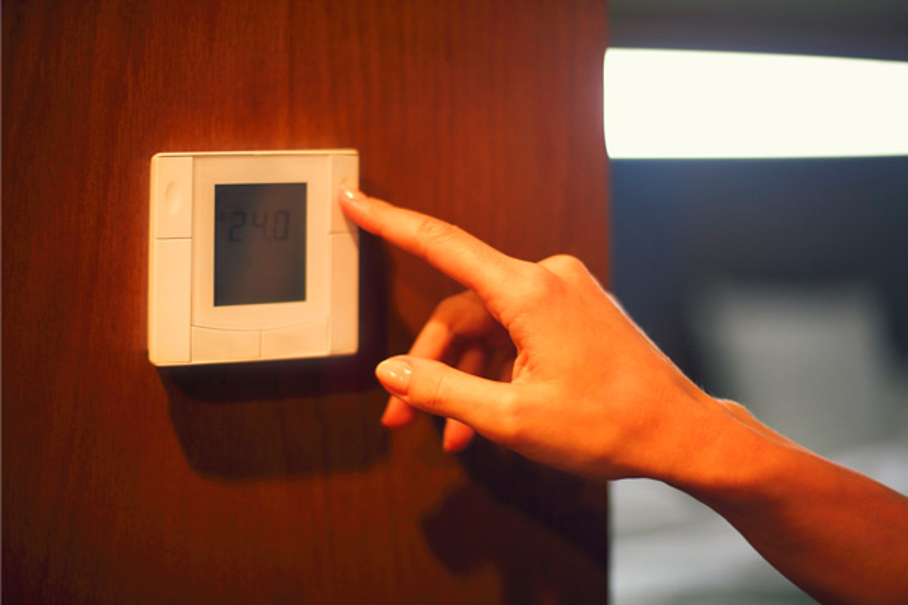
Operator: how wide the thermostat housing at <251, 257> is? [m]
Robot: 0.098
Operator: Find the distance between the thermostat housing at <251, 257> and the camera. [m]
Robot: 0.394
